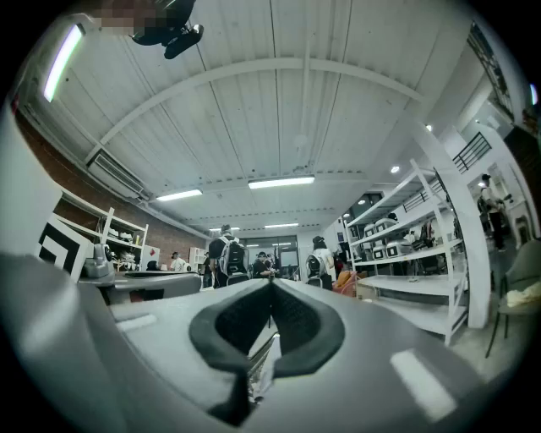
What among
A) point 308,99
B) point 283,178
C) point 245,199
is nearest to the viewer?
point 308,99

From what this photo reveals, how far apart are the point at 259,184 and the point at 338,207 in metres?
3.328

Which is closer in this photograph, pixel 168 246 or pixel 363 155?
pixel 363 155

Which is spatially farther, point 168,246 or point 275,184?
point 168,246

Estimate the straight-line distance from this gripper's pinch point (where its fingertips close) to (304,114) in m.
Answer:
1.995

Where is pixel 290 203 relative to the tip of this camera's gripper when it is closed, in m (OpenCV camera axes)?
(0.623, -0.403, 3.816)

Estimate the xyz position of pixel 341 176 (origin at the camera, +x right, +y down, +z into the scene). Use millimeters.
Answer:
(1582, -850, 2544)

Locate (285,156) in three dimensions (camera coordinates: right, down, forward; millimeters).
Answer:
(267, -1051, 2187)

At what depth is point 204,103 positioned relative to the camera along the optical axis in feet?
3.931

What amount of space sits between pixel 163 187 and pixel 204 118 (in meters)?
2.319

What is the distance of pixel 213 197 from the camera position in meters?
3.341

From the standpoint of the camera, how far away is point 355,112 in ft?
4.308

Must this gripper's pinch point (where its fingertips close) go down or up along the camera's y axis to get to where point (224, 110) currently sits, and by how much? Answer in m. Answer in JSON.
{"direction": "up", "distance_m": 1.416}

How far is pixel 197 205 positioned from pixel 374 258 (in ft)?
15.582

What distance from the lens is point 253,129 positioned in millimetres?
1657

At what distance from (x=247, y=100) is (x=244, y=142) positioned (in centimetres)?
67.3

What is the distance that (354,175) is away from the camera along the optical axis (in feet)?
8.303

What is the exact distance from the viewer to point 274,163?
2.331 metres

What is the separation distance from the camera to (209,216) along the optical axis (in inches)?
175.91

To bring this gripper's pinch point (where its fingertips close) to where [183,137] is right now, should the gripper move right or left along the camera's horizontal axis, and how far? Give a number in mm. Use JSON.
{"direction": "left", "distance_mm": 1360}

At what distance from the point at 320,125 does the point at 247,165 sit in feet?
4.778

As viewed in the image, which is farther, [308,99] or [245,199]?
[245,199]

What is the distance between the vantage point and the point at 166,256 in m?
3.662

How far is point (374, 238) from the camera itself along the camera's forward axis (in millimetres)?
1894

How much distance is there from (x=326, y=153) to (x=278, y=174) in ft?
3.447

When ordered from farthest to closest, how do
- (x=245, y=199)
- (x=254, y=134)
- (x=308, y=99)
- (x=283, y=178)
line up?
(x=245, y=199) > (x=283, y=178) > (x=254, y=134) > (x=308, y=99)

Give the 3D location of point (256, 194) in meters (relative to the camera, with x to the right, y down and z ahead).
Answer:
(-0.378, -0.529, 3.373)
